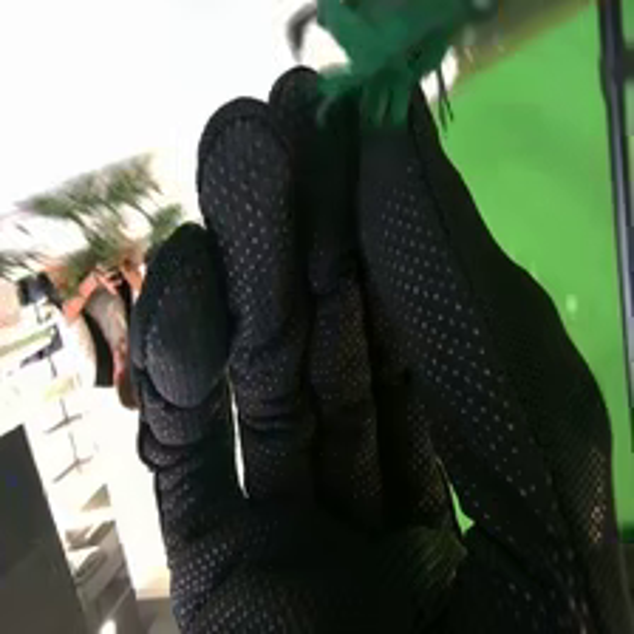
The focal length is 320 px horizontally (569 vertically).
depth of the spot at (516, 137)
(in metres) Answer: 1.120 metres
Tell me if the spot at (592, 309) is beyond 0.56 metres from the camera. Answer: yep
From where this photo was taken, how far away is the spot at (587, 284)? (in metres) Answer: 1.121 metres
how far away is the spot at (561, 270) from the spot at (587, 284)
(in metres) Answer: 0.086 metres
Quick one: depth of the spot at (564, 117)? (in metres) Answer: 1.074 metres
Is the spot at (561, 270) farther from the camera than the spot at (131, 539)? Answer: nope
